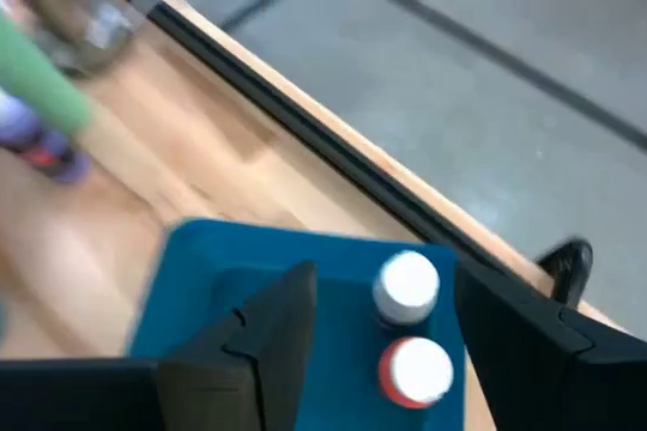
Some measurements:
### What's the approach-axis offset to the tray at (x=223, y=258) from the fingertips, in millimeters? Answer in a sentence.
Moving straight along its axis, the tool tip reaches the level of the tray at (x=223, y=258) after 162 mm.

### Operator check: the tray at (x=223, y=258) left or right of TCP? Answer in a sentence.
Horizontally, the tray at (x=223, y=258) is offset from the gripper to the left.

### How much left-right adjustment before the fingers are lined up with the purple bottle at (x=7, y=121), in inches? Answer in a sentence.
I need to move sideways to line up with the purple bottle at (x=7, y=121), and the move is 10 in left.

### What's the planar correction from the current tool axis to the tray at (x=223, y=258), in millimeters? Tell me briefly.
You'd move 109 mm left and 78 mm down.

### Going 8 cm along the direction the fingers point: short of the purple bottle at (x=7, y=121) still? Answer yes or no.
Yes

